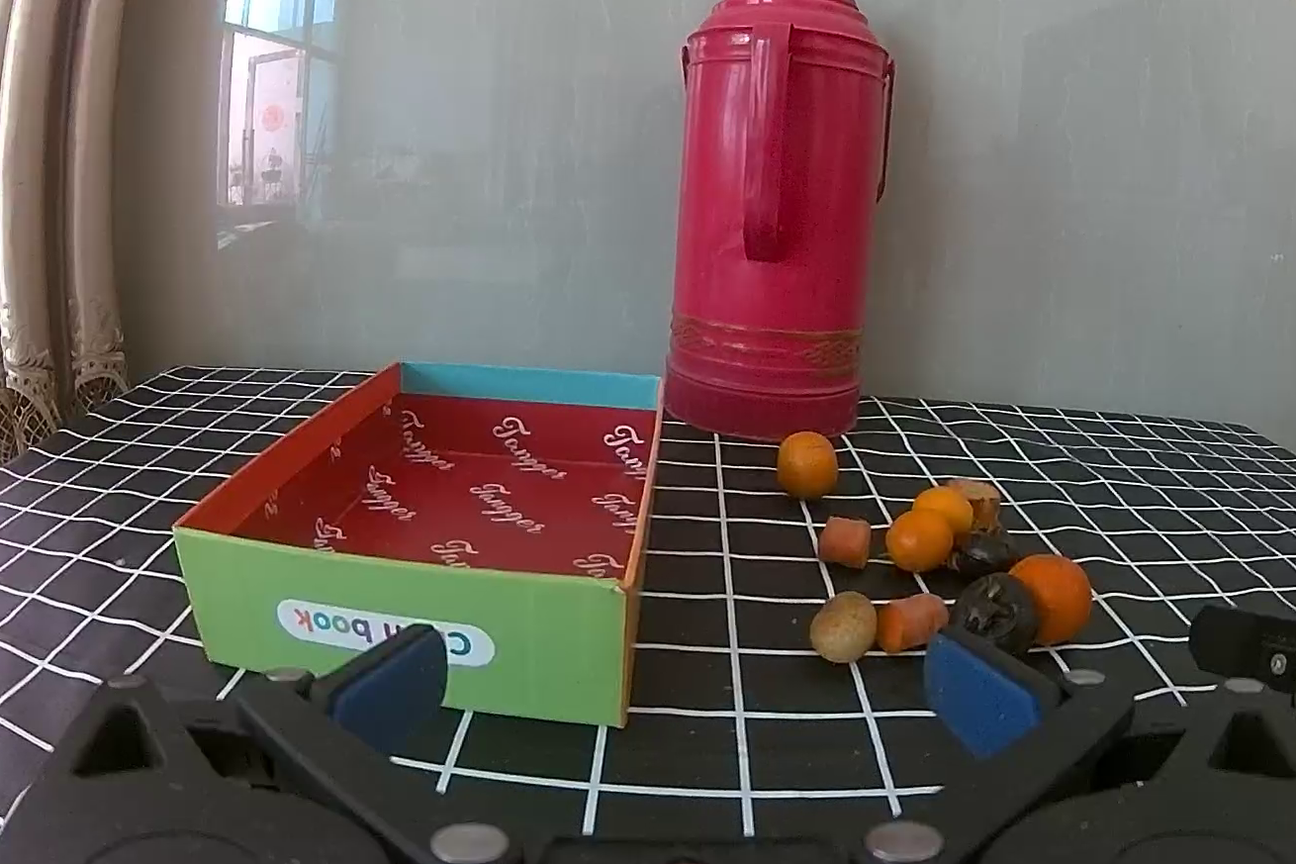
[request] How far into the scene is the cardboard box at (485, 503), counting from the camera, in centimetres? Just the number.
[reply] 37.8
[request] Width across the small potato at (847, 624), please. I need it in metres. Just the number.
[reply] 0.027
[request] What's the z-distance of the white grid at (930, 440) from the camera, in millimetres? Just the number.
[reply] 529
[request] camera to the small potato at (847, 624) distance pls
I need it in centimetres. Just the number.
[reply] 26.8
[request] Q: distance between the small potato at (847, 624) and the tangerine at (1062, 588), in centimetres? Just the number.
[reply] 9.8
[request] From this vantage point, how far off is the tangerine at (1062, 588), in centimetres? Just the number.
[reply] 27.8
